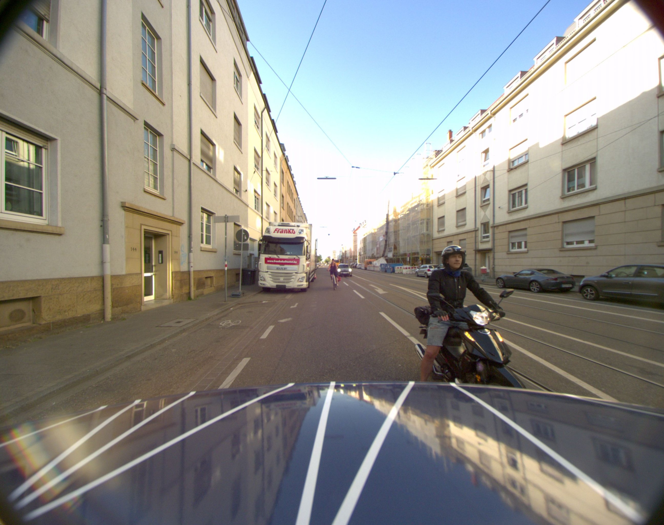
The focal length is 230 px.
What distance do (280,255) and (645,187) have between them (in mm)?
17193

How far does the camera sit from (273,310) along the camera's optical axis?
27.4 ft

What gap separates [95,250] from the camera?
5.39 m

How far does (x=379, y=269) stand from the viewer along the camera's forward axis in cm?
4297

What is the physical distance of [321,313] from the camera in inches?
305

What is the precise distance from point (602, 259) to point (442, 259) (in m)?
17.8

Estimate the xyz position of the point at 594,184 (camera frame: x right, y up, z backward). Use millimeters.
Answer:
(14527, 4441, -12956)

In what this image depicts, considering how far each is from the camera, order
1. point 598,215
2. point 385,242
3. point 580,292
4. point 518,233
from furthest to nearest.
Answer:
point 385,242
point 518,233
point 598,215
point 580,292

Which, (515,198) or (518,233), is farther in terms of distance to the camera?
(515,198)

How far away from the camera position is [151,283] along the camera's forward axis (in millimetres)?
7755

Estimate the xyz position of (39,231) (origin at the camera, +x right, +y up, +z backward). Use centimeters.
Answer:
(-565, 64, -448)

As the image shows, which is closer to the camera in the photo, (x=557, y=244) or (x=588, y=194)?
(x=588, y=194)

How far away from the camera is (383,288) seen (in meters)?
15.1

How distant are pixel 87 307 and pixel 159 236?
2975 millimetres

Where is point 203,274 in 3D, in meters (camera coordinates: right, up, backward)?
(-5.69, -0.41, -10.20)

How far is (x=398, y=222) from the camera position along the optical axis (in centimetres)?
4498

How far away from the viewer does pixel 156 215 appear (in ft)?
24.4

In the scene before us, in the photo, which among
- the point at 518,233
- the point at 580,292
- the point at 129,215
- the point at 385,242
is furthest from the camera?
the point at 385,242

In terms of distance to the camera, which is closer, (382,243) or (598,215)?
(598,215)

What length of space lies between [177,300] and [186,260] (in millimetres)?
1601

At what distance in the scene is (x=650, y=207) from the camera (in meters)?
10.5

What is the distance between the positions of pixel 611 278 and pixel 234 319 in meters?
13.9

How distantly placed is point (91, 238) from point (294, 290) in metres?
7.43
